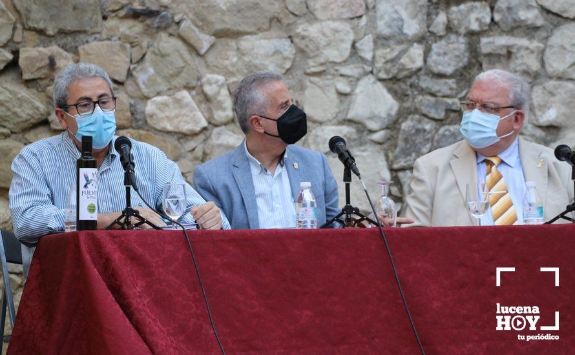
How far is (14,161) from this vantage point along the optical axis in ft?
21.9

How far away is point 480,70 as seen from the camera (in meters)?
9.23

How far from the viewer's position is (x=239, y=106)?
787cm

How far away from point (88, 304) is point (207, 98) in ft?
15.0

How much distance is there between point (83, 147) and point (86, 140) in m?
0.02

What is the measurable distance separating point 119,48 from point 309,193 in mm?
2842

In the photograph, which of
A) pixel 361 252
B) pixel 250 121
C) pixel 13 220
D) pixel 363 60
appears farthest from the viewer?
pixel 363 60

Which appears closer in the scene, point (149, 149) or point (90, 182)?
point (90, 182)

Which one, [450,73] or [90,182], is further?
[450,73]

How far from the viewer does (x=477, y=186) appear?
6.37m

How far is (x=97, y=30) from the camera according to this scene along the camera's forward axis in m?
8.58

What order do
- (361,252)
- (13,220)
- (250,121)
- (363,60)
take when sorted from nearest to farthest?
(361,252)
(13,220)
(250,121)
(363,60)

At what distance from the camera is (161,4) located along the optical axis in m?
8.73

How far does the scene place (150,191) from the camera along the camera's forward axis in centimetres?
694

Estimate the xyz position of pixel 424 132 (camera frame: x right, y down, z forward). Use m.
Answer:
(0.80, -0.26, 9.17)

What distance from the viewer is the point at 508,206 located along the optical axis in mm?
7234

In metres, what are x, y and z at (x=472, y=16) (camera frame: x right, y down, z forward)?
(1.09, -0.95, 9.24)

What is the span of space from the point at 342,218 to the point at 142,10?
1.77m

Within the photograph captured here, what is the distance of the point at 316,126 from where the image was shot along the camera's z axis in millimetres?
9023

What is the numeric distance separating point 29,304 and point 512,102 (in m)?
3.58

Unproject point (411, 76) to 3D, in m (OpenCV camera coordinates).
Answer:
(0.73, -0.59, 9.19)

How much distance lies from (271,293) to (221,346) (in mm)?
266
